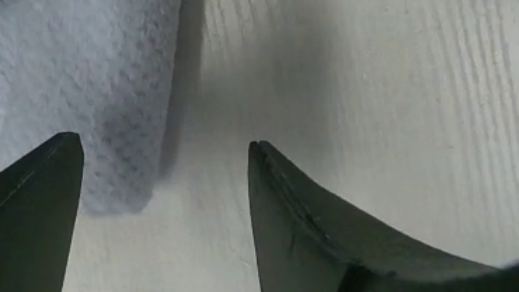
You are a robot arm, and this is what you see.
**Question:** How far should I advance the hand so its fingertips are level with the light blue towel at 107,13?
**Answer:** 5 centimetres

